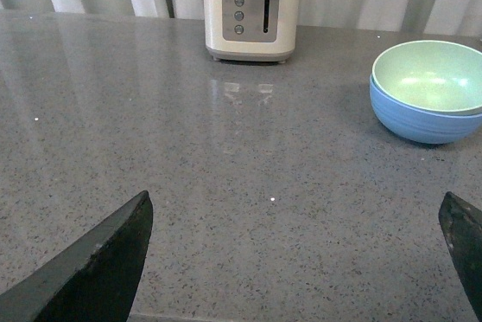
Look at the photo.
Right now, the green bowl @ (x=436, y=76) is 40.4cm from the gripper tips.
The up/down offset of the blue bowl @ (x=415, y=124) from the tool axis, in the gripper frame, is 10.0cm down.
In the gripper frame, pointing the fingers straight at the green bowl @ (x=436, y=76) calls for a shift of 21.4cm right and 8.7cm down.
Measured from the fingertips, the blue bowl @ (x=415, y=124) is 29.3cm away.
